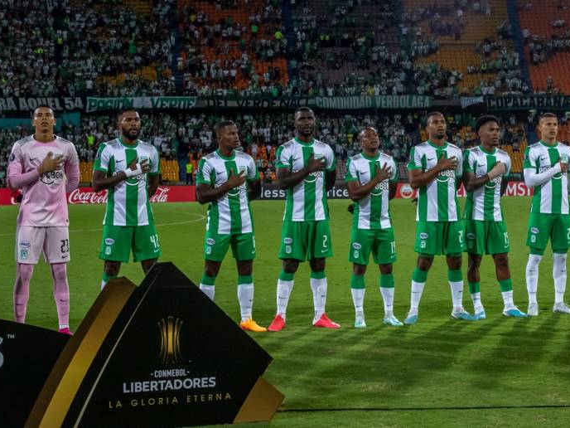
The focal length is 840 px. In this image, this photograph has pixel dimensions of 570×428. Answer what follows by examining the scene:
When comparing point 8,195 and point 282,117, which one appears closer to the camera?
point 8,195

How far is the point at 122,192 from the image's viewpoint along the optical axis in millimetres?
9063

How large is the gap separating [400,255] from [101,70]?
27563 millimetres

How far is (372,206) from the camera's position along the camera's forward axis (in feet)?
31.0

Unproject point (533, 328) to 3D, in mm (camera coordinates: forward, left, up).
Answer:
(8988, -2661, -1222)

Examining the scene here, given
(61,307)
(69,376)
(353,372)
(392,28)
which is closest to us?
(69,376)

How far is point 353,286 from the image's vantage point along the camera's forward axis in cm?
947

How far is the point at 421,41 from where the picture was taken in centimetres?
4586

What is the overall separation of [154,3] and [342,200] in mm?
18909

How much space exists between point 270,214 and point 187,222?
10.3ft

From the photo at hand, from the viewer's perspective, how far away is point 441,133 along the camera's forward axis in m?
9.71

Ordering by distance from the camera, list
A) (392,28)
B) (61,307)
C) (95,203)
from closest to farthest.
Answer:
(61,307)
(95,203)
(392,28)

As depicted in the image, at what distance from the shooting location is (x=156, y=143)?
127 feet

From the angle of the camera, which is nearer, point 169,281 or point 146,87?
point 169,281

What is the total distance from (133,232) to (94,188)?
0.64 m

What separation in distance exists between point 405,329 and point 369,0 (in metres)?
40.3

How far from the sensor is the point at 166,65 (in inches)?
1671

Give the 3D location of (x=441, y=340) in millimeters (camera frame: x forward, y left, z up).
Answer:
(8348, -1559, -1255)

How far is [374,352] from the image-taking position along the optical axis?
7.78 meters

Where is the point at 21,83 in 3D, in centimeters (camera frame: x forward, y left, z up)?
(3896, 1201, 596)

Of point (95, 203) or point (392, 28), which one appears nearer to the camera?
point (95, 203)

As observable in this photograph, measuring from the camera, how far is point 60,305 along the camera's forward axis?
8.72 metres

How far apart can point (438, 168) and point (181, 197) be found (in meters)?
24.3
